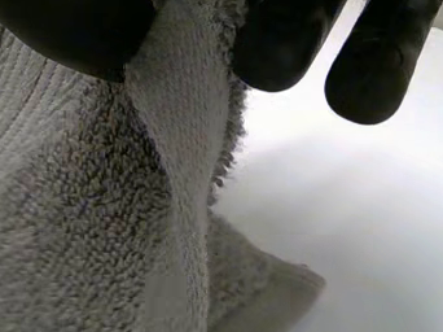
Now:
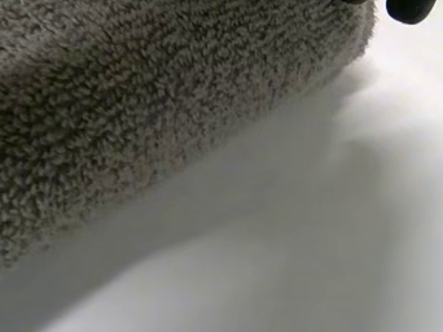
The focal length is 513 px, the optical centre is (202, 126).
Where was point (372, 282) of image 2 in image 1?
out of view
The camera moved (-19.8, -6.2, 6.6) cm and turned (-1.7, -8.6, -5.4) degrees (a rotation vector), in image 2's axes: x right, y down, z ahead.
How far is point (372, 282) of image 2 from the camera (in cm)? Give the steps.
Match in image 1: out of view, so can't triangulate
Estimated depth ≈ 14.2 cm
